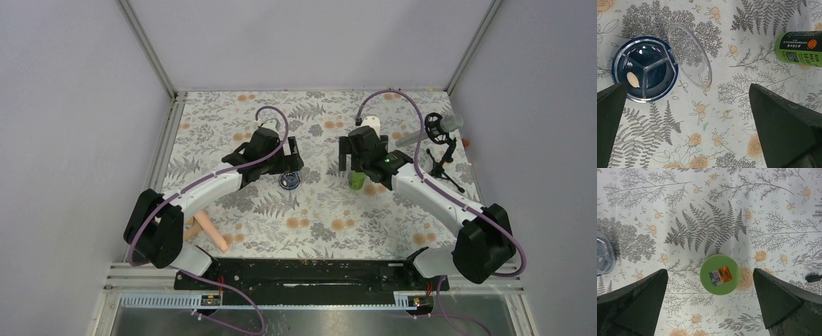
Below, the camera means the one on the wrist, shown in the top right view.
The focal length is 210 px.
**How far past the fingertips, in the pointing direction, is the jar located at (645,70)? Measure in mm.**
63 mm.

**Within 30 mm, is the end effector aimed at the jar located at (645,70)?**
No.

